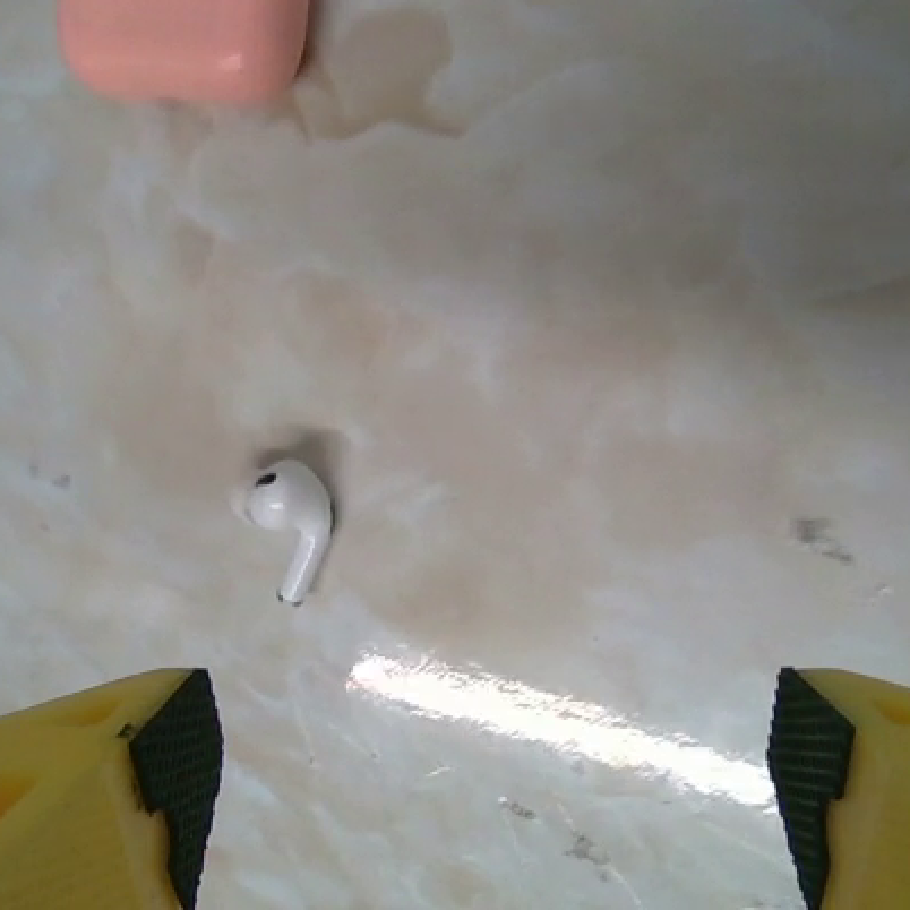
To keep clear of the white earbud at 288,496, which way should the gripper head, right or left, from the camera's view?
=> Right
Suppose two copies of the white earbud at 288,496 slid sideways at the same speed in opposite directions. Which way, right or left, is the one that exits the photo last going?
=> Right
